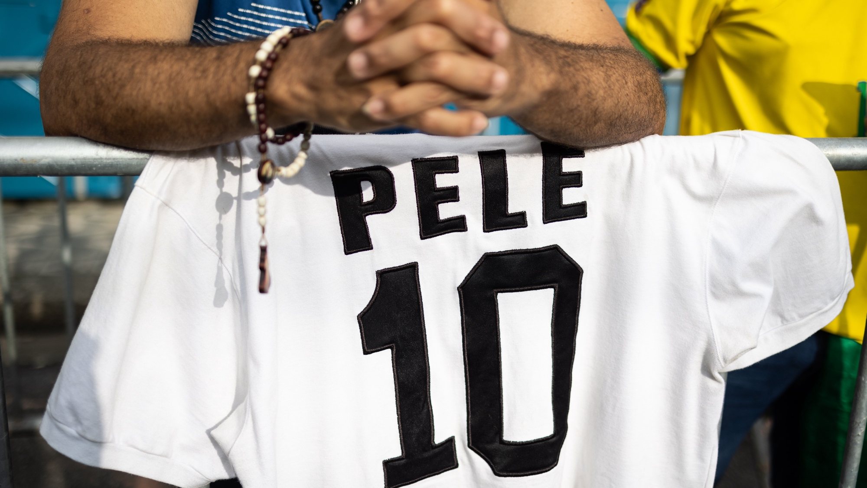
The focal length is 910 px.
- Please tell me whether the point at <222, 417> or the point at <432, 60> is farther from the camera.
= point at <222, 417>
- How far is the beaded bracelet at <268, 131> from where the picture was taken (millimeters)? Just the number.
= 701
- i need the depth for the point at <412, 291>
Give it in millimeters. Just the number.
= 815
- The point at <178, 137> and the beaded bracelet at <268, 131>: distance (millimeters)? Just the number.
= 88
